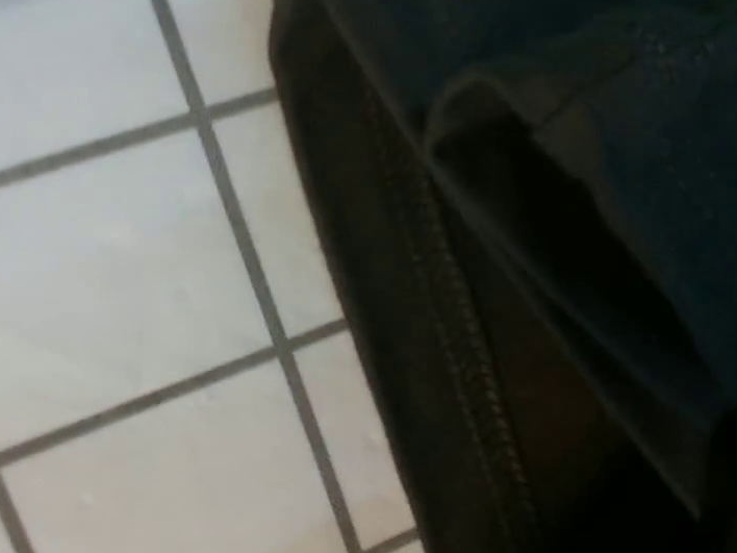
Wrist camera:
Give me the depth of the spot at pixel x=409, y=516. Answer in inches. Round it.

That's 6 in.

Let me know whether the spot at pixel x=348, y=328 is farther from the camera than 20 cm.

nope

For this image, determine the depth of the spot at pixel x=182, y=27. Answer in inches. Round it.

Roughly 6 in.

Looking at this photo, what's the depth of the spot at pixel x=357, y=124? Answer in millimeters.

Looks like 150 mm.

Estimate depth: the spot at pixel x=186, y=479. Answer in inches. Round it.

Approximately 6 in.

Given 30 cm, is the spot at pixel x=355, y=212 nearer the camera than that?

yep

